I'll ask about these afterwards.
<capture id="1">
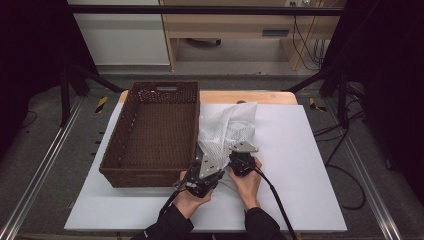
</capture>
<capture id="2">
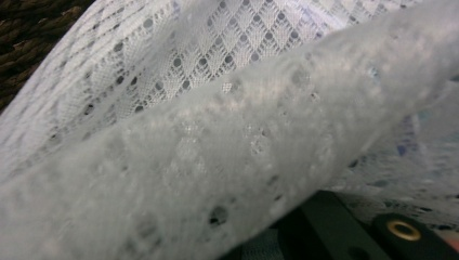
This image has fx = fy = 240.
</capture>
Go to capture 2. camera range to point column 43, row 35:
4.4 inches
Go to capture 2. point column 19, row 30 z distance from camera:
4.1 inches
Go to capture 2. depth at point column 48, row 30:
4.5 inches
